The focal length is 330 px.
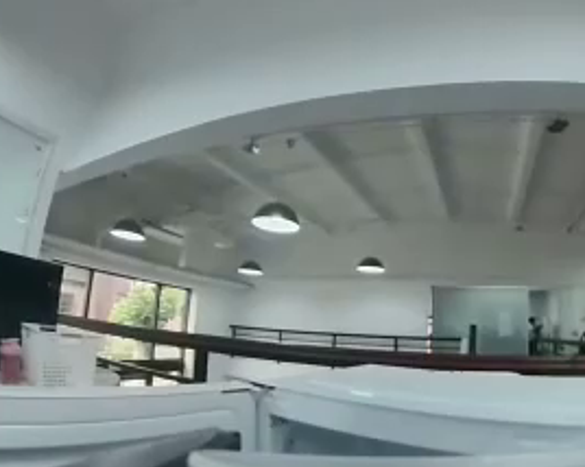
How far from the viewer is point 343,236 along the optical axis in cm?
619.8

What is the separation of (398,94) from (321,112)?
420mm

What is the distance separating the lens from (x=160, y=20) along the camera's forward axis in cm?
291.0

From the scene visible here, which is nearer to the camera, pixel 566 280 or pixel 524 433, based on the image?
pixel 524 433

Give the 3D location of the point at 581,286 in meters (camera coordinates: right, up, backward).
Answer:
(4.541, -0.796, -3.842)

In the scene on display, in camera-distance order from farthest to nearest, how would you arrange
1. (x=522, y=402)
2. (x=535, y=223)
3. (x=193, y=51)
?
(x=535, y=223) → (x=193, y=51) → (x=522, y=402)

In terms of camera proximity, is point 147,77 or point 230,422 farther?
point 147,77

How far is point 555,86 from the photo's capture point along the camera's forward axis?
1044mm

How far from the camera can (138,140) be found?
7.797ft

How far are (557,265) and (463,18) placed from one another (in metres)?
4.744

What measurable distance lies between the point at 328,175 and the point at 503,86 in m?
3.909

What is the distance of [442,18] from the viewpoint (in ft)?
4.627

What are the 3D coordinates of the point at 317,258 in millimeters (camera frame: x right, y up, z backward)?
(456, -469, -6330)

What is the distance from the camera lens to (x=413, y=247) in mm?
5501

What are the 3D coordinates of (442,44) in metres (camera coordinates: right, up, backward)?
(0.630, 0.923, -1.360)

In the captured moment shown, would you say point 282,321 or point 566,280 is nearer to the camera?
point 566,280

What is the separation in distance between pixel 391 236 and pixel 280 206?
281.5cm

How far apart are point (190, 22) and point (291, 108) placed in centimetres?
159.1

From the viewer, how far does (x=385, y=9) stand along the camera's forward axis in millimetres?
1607

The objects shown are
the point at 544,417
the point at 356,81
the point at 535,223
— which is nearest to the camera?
the point at 544,417

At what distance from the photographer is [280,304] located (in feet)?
21.091

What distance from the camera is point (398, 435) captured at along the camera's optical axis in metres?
0.243

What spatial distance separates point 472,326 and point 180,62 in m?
5.226
